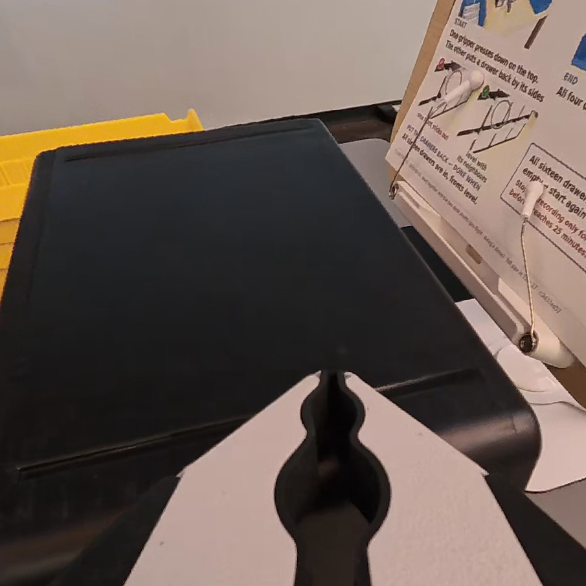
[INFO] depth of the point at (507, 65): 35.3 cm
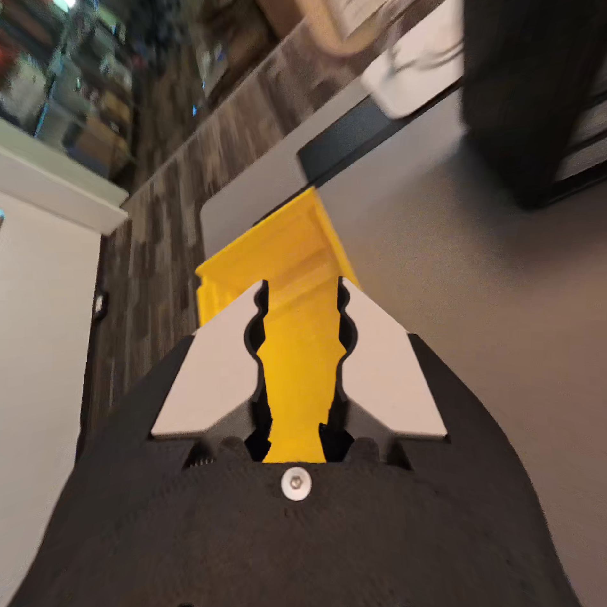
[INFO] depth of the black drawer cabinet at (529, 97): 20.4 cm
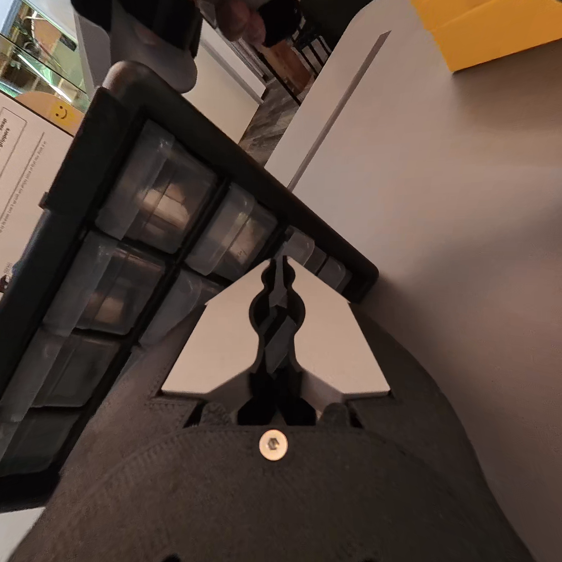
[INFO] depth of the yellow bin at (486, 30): 19.8 cm
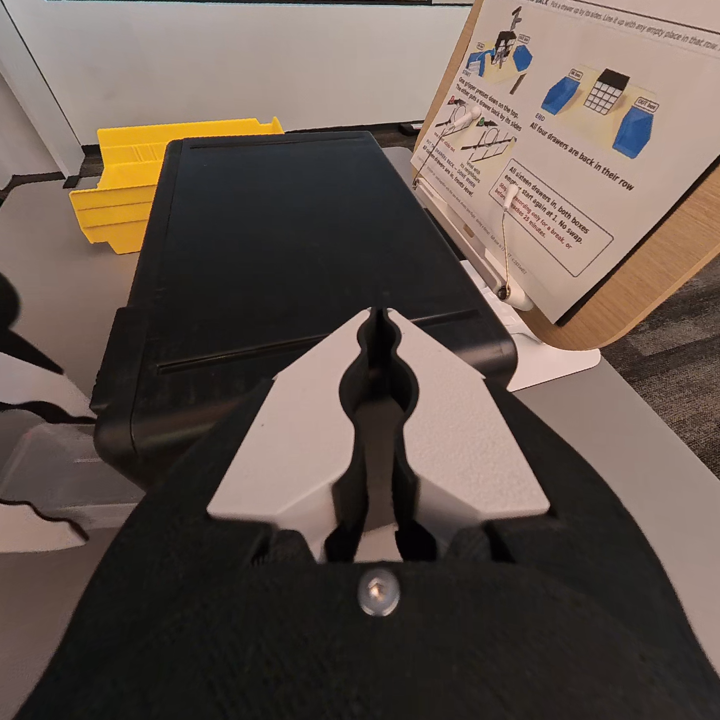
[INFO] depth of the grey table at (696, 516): 30.1 cm
